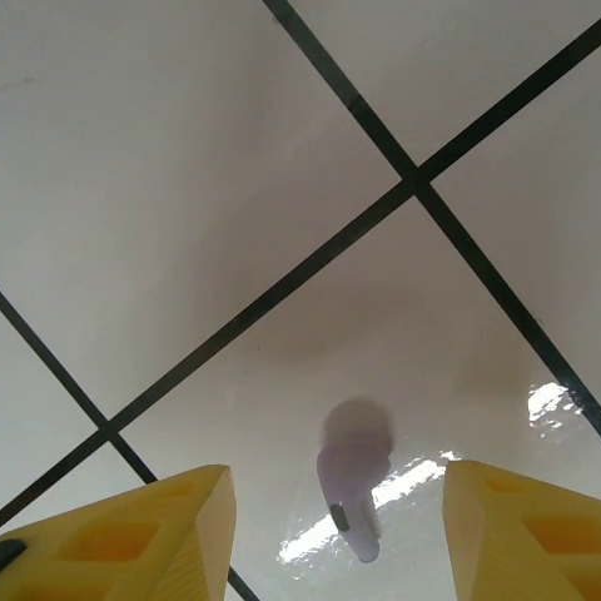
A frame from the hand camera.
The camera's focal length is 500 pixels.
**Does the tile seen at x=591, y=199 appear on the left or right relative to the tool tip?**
right

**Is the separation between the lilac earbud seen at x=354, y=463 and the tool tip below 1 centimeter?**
no

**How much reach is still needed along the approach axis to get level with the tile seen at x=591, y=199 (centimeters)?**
3.0

